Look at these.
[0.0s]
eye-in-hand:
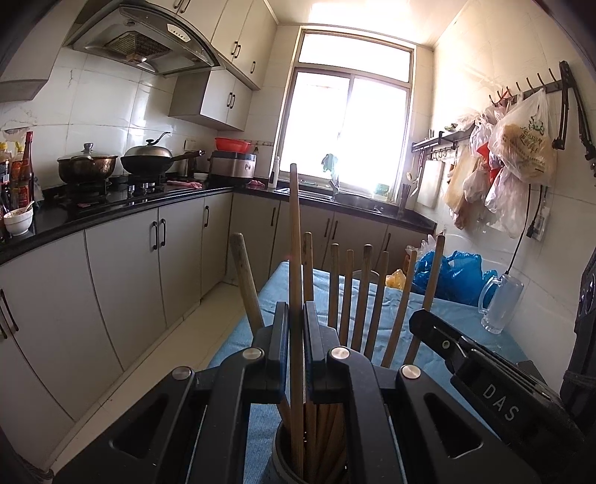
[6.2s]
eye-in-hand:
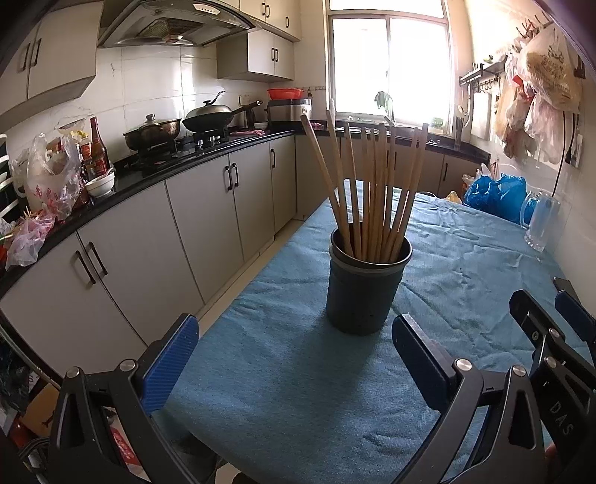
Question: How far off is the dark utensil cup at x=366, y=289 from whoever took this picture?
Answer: approximately 0.20 m

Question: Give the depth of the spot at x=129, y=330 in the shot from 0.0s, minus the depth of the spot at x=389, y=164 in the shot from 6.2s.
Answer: 0.55 m

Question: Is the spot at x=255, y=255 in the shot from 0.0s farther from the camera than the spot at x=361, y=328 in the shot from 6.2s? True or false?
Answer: true

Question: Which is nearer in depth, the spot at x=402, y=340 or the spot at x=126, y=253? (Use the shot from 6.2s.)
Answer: the spot at x=402, y=340

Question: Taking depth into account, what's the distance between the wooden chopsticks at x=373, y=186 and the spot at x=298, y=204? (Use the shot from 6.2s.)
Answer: approximately 1.75 m

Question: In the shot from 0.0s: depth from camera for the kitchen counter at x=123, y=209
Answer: approximately 0.66 m

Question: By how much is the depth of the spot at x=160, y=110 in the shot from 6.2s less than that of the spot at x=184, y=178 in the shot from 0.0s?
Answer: 0.44 m

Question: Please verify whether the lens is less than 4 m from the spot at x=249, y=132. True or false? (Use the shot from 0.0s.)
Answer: true

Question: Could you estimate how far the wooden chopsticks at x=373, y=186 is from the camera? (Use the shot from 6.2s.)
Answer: approximately 0.22 m

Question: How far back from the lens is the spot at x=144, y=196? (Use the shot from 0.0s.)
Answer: approximately 0.82 m

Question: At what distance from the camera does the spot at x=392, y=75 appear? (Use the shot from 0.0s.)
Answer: approximately 1.61 m

